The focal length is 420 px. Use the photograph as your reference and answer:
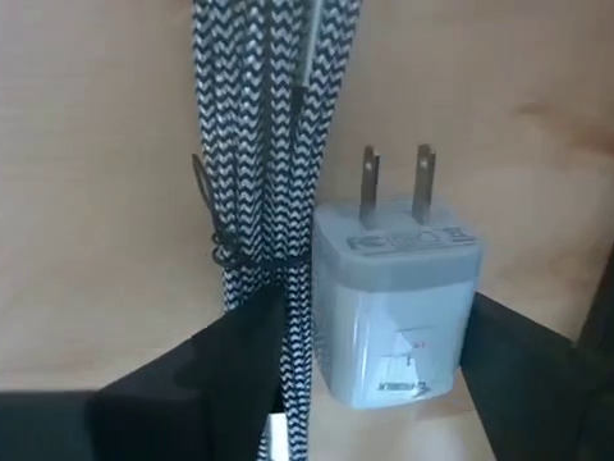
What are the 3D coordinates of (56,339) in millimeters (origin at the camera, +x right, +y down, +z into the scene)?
(-55, 24, 94)

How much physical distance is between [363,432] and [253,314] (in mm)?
82

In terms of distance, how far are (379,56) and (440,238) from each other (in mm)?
39

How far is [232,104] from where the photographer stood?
0.075 meters

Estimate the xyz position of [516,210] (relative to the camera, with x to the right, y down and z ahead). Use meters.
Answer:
(0.059, -0.006, 0.113)

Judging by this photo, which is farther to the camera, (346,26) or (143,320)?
(143,320)

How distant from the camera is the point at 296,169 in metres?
0.081

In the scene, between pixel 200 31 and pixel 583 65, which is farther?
pixel 583 65

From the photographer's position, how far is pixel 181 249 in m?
0.092

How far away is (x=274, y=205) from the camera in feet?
0.276

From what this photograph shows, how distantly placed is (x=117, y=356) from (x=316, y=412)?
6.0 centimetres

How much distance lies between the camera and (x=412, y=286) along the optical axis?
0.078 meters

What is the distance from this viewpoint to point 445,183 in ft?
0.337

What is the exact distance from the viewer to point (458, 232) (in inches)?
3.24

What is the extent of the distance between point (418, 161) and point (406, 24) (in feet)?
0.095

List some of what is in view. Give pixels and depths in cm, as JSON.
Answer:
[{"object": "white wall charger", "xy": [397, 307], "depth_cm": 7.9}]

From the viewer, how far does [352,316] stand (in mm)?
80
